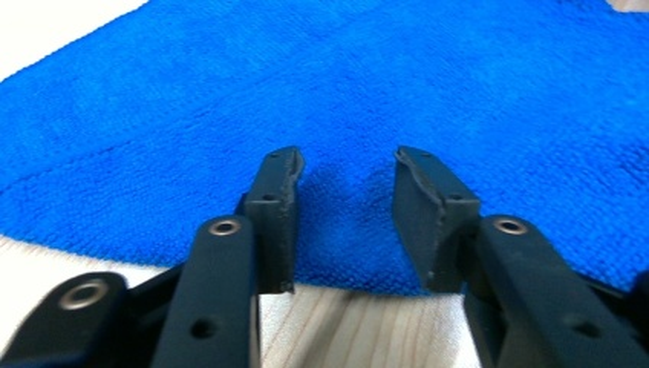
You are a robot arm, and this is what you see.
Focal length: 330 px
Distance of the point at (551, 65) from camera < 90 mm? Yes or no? No.
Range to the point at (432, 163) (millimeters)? 90 mm.
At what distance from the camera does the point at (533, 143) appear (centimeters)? 10.5 cm.
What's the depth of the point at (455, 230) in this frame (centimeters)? 7.5 cm.
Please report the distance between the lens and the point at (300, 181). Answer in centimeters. 10.7 cm.
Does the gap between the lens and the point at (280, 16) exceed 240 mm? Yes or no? No.
